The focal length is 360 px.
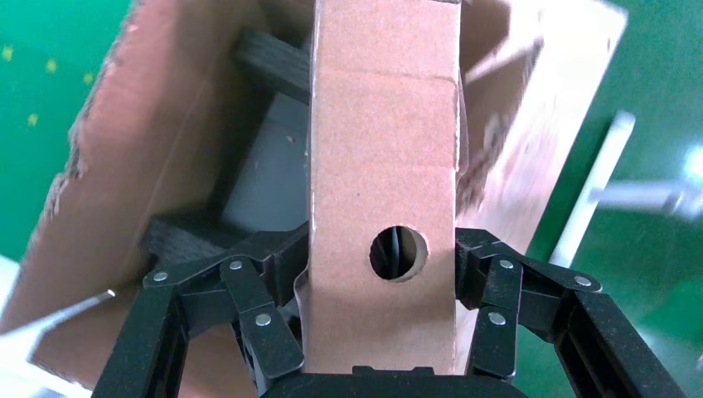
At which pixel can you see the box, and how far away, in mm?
[385, 165], 123 mm

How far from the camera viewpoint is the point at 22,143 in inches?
18.53

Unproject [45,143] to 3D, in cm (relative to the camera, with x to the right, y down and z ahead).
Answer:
(-40.7, -7.8, 47.2)

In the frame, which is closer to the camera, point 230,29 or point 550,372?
point 230,29

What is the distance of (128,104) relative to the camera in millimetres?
298

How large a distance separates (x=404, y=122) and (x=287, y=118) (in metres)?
0.389

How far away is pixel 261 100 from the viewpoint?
0.488 meters

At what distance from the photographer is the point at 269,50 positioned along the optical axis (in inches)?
15.91

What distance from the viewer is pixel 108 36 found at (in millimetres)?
460

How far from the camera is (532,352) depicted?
0.538m

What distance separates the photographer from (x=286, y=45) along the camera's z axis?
405 mm

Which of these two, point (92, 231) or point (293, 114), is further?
point (293, 114)

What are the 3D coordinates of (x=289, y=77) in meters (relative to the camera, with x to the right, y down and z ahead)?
(-0.073, -0.142, 0.408)

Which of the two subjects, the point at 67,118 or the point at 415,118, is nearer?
the point at 415,118

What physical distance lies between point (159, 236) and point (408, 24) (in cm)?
40.0

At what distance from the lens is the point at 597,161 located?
0.528 meters

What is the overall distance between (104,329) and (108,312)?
2.9cm

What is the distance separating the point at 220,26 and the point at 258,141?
0.528 ft
